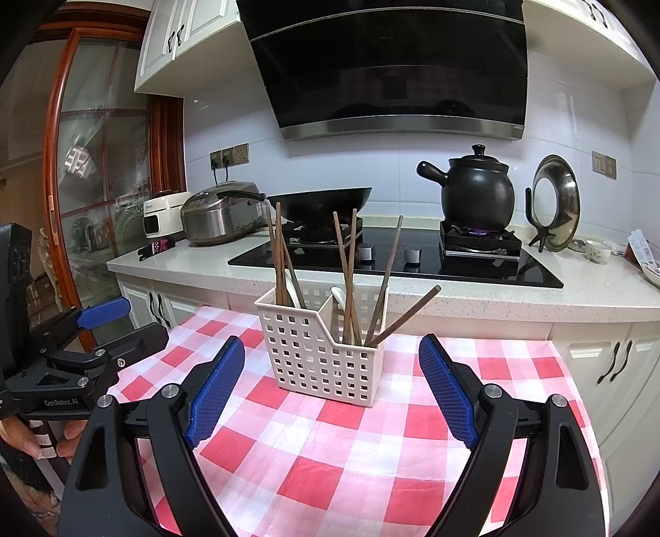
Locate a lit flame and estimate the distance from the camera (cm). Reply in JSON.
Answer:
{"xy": [476, 231], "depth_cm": 56.2}

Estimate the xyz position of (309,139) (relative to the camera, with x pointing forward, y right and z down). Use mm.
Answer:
(951, -92, -557)

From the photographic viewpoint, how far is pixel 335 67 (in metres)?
0.624

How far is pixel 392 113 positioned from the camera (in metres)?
0.716

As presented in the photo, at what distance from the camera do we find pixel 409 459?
22.0 cm

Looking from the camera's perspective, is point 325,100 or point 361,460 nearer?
point 361,460

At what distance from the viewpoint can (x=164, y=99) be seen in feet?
3.259

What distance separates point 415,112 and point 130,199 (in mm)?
1506

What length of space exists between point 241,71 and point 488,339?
1439mm

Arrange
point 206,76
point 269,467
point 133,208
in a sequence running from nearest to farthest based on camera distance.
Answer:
point 269,467 < point 206,76 < point 133,208

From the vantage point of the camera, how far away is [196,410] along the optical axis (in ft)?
0.215

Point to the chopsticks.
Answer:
(350, 268)

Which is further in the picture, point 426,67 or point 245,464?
point 426,67

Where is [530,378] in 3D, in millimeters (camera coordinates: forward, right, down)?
(288, 317, 168)

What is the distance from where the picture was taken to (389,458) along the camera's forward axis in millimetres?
227

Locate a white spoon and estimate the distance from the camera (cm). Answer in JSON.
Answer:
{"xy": [338, 293], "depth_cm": 32.9}

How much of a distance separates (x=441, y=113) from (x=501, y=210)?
40.7cm

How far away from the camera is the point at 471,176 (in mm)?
516

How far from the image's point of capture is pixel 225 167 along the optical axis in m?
1.123

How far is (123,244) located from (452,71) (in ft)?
6.029
